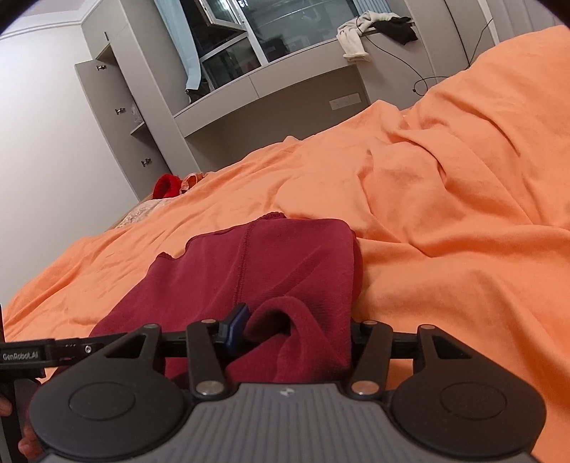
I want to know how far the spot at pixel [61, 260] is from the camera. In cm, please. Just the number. 65.7
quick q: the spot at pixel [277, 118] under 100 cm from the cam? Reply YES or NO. NO
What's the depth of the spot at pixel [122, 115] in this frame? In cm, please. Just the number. 181.8
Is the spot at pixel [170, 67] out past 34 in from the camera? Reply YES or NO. YES
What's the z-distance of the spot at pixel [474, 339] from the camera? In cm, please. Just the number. 11.0
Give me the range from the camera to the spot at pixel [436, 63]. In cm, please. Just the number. 113.8
